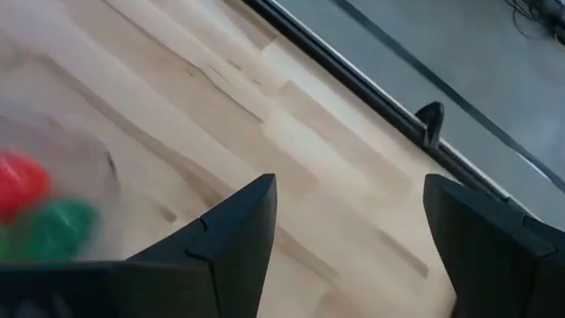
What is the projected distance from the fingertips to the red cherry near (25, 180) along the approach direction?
approx. 5.6 inches
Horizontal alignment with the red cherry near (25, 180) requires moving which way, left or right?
left
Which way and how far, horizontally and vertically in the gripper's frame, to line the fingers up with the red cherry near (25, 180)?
left 10.1 inches / down 3.1 inches
